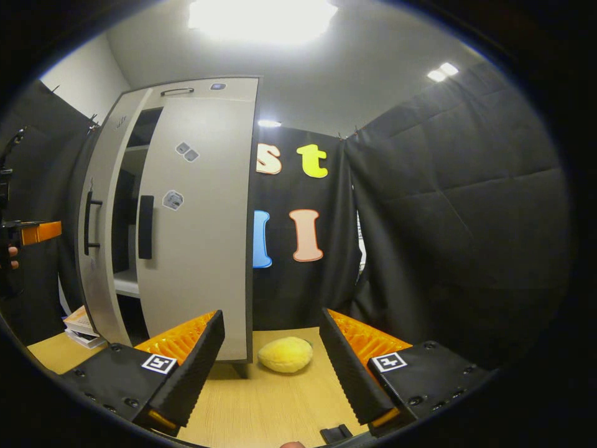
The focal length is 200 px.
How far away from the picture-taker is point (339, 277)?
3.488 ft

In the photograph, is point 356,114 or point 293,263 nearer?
point 293,263

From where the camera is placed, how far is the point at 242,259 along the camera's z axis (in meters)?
0.399

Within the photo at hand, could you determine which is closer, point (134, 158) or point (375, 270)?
point (134, 158)

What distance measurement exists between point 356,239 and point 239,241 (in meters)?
0.840

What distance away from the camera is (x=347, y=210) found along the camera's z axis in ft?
3.743

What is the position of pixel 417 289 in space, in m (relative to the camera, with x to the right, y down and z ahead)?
(0.512, 0.298, 0.687)

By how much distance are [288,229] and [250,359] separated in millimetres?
718

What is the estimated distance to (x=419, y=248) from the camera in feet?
2.323

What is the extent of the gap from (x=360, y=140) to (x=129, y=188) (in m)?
1.227

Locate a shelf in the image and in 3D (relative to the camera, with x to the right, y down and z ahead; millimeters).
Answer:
[126,283], at (-501, 202, 398)

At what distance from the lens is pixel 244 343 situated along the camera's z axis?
0.391m

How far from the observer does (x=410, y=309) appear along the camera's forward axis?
688 mm

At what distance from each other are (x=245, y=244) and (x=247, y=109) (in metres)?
0.379

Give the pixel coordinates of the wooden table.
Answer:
[257,404]

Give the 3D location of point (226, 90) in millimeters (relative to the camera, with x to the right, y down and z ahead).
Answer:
(-194, -455, 434)

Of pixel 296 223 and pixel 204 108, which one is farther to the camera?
pixel 296 223

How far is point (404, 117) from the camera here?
742 millimetres

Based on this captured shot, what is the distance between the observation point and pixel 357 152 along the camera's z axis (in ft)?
3.653
